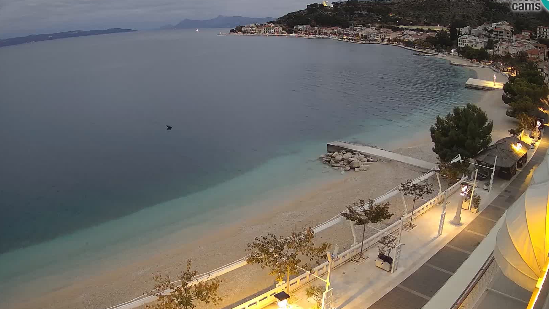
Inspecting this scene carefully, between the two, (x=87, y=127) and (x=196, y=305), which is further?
(x=87, y=127)

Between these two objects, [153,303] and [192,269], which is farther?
[192,269]

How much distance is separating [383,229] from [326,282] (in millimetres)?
5472

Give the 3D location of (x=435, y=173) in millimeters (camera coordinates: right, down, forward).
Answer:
(7762, 901, 19155)

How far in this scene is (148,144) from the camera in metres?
32.6

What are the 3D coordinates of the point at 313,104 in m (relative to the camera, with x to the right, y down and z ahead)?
(4.74, -6.18, 47.89)

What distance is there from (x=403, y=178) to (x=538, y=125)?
9.88 meters

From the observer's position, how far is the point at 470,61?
257 ft

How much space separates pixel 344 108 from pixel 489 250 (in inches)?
1434

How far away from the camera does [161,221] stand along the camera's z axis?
63.2ft

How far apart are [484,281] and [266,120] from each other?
34.6m

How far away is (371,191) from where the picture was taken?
20297mm

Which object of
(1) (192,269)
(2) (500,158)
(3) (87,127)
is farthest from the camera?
(3) (87,127)

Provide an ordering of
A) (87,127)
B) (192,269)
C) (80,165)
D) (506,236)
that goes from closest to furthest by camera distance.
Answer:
(506,236), (192,269), (80,165), (87,127)

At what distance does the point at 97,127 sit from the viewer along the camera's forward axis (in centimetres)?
3819

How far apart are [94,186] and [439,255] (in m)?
20.1

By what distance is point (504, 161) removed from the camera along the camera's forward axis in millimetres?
17918

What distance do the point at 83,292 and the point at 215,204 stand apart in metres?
8.47

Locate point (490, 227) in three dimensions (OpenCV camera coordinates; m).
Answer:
(7.54, 2.55, 13.91)

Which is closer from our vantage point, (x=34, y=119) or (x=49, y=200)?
(x=49, y=200)

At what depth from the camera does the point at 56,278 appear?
14625 mm

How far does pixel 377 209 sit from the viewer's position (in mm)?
12306

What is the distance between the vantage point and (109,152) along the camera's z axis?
101 ft
